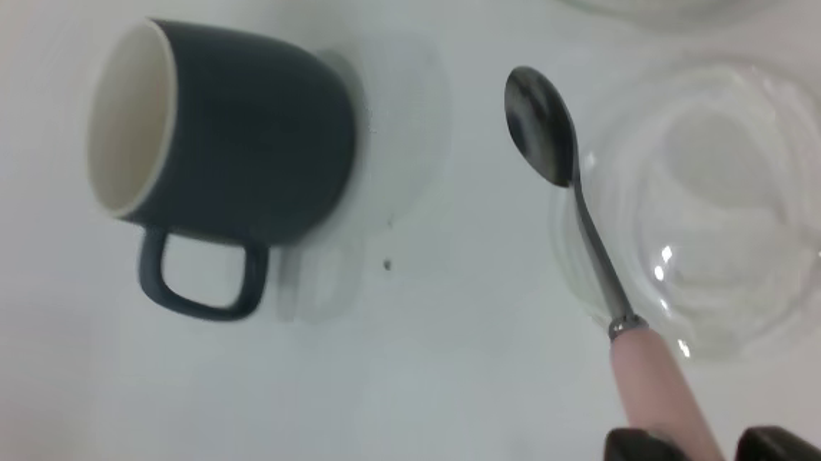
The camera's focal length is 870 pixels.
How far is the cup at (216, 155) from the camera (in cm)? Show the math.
True span ≈ 11.7 cm
Opposite edges: (177, 311), (247, 33)
Span in pixels = √((247 - 177)² + (311 - 33)²) = 287 px
Depth = focal length · true span / span in pixels = 870 · 11.7 / 287 = 35.5 cm
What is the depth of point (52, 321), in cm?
60.4
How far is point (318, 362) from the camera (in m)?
0.380
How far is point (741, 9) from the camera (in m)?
0.252
